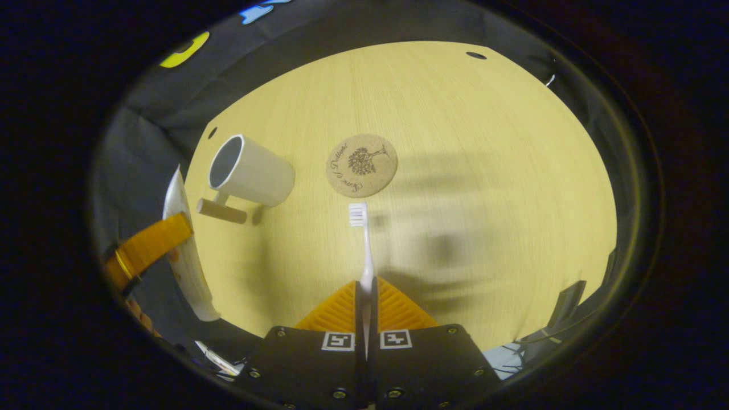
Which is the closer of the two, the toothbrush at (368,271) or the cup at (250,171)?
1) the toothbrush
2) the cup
1)

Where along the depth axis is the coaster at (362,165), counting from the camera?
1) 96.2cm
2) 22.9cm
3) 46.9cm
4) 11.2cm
2)

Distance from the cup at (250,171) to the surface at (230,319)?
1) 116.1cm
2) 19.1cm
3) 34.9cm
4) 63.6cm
3)

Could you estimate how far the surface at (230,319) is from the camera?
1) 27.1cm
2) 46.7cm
1)

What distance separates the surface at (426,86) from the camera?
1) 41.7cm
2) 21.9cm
2)

